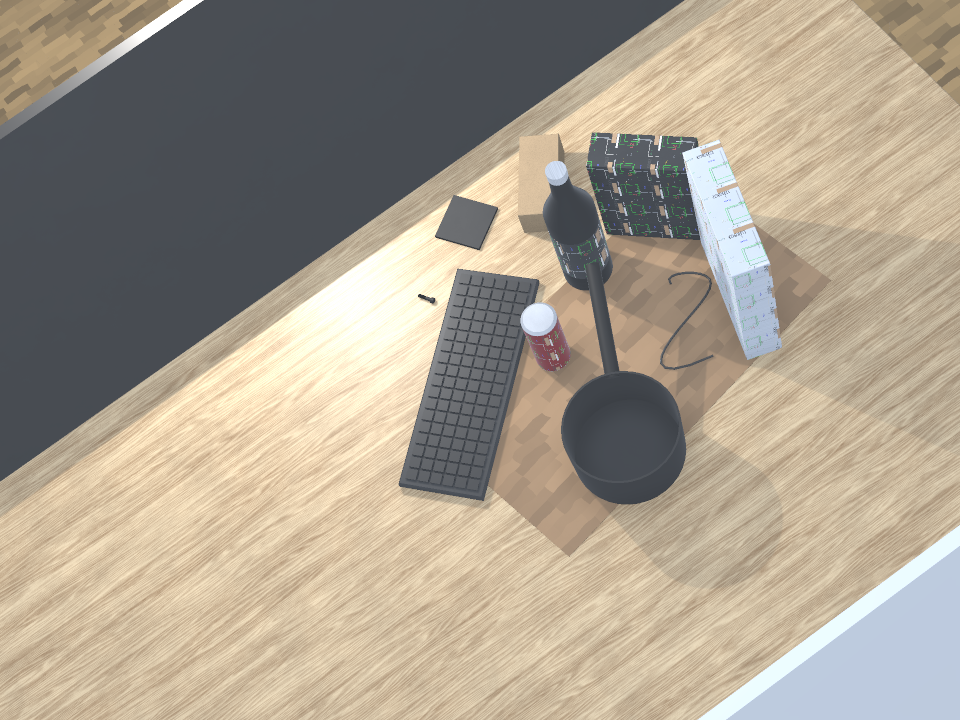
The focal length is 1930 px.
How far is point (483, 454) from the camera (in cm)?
282.6
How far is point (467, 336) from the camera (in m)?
2.911
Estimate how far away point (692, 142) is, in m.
2.741
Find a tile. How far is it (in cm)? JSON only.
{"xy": [466, 222], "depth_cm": 300.1}
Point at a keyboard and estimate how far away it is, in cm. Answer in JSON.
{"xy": [469, 385], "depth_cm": 287.3}
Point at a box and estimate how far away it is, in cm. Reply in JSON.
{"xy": [733, 249], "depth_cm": 258.9}
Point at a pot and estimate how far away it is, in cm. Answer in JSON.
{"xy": [622, 423], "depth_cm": 281.2}
